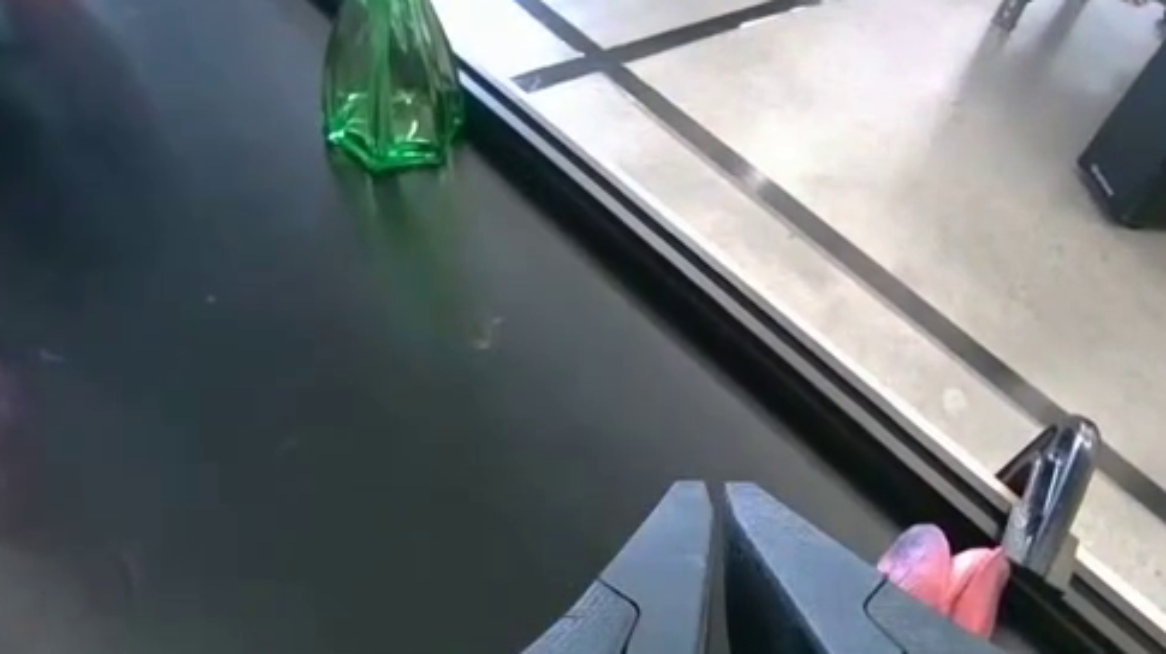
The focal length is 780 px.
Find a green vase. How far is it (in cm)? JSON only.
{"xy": [393, 73], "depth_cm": 33.1}
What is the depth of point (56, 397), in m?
0.258
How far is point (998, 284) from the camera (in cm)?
172.0
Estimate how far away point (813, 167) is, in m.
1.851
